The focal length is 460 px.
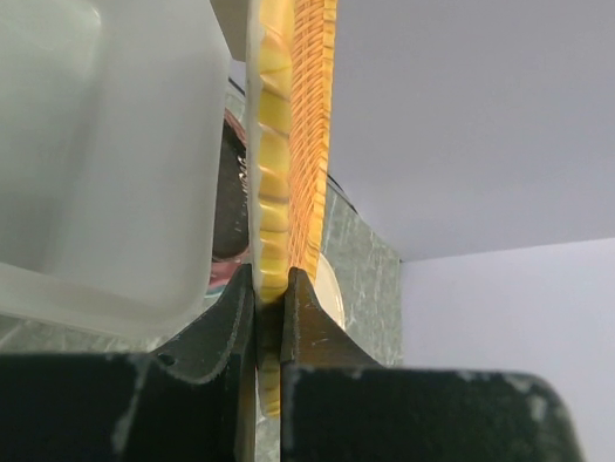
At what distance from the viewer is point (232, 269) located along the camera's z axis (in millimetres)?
457

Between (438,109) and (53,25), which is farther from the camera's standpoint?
(438,109)

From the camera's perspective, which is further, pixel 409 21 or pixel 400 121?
pixel 400 121

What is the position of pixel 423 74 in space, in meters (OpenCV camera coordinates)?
(0.133, -0.180, 0.526)

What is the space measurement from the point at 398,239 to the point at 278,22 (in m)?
0.891

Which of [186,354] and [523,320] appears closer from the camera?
[186,354]

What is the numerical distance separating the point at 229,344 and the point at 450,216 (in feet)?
2.694

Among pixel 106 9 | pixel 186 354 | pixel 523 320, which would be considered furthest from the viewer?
pixel 523 320

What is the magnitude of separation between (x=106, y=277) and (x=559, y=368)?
835 mm

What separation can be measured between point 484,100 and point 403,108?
9.7 centimetres

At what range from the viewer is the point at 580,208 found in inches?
30.87

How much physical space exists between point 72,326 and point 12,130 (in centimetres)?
18.1

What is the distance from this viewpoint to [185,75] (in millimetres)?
321

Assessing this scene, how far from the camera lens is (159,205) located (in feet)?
0.961

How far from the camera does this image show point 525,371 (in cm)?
86.8

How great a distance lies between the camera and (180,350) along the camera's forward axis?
0.261ft

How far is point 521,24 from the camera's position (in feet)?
1.464

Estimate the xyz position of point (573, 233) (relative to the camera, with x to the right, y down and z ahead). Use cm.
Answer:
(50.3, 0.5, 87.5)

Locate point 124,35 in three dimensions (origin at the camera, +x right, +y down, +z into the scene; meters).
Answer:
(-0.151, -0.161, 0.368)

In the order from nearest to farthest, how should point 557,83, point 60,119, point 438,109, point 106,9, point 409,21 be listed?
point 60,119, point 106,9, point 409,21, point 557,83, point 438,109

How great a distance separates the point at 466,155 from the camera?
2.212 ft

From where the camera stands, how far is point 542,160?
2.182 ft

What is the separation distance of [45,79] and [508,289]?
2.899 ft
